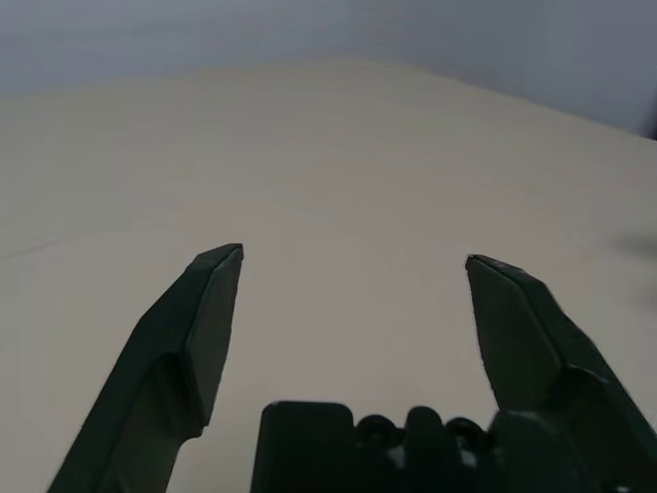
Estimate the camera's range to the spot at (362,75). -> 91.3 centimeters.
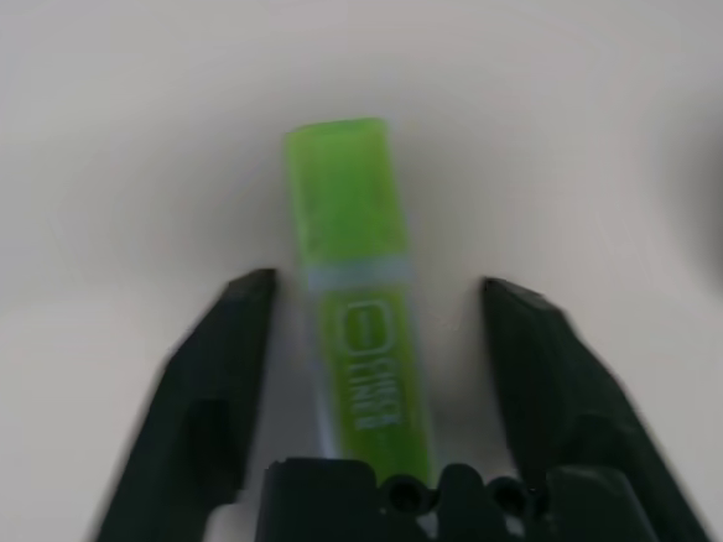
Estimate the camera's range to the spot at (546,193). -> 12.0 centimeters.
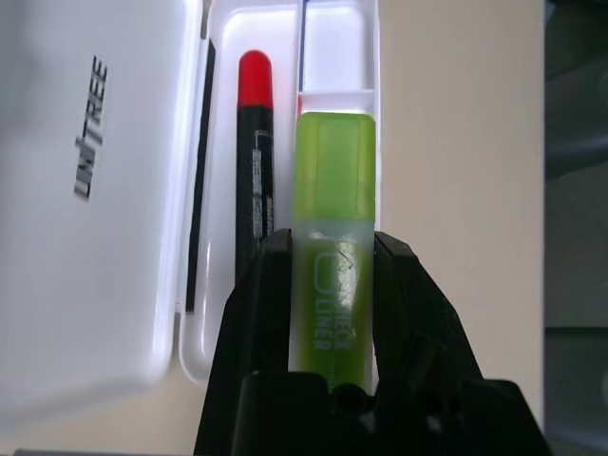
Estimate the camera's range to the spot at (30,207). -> 11.7 centimeters.
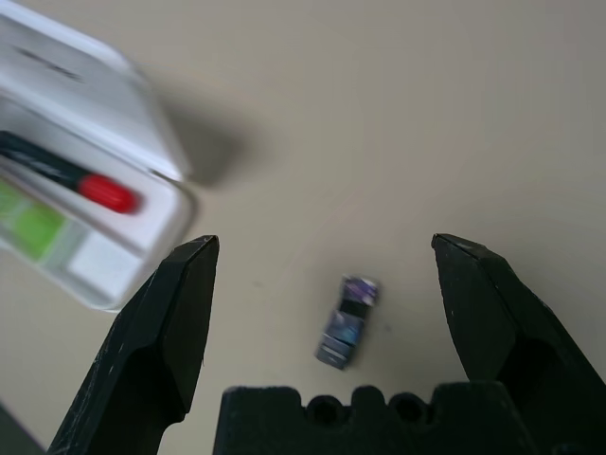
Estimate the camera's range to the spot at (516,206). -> 19.9 centimeters.
